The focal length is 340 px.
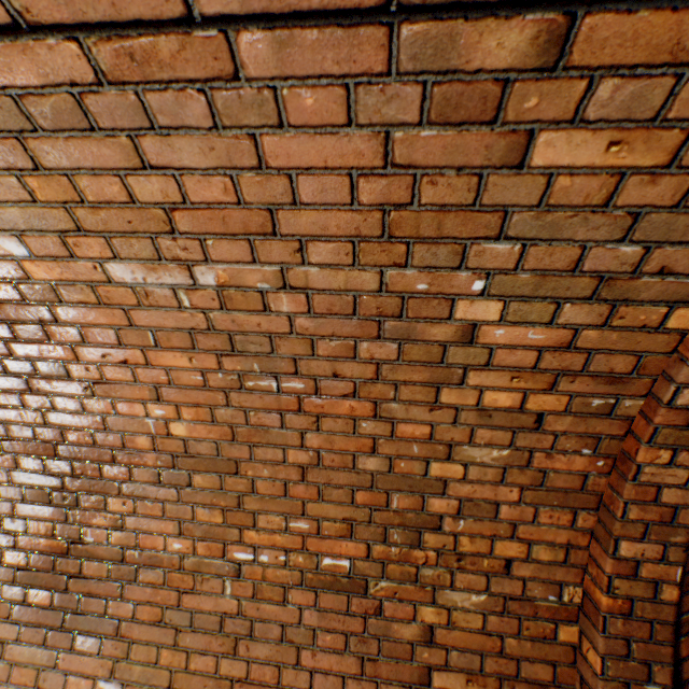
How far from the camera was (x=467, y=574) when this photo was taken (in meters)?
1.57

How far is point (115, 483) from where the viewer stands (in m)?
1.71

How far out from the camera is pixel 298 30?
2.11 ft

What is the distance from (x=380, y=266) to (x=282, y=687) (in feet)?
6.60

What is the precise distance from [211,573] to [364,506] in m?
0.87

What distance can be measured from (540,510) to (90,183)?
1991 millimetres

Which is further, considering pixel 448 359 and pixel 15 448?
pixel 15 448

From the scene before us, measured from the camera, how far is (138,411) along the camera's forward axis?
5.09ft

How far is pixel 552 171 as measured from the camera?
798 mm

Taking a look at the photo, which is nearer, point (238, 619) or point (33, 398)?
point (33, 398)

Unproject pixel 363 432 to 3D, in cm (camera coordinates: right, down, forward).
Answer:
(8, 37, 145)

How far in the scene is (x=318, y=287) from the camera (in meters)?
1.12

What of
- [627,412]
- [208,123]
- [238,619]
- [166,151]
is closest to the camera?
[208,123]

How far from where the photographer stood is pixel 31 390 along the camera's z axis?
157cm

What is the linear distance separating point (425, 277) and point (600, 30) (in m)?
0.59

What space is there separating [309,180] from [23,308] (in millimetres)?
1266

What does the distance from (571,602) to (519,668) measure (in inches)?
15.2

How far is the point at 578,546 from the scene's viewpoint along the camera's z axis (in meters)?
1.49

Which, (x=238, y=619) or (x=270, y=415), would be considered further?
(x=238, y=619)

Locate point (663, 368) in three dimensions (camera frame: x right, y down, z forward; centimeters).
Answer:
(106, 8, 114)

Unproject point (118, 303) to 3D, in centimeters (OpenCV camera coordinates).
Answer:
(-82, -15, 125)

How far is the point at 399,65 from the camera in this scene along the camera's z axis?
0.67 metres

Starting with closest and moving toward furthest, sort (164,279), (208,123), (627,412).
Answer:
(208,123)
(164,279)
(627,412)
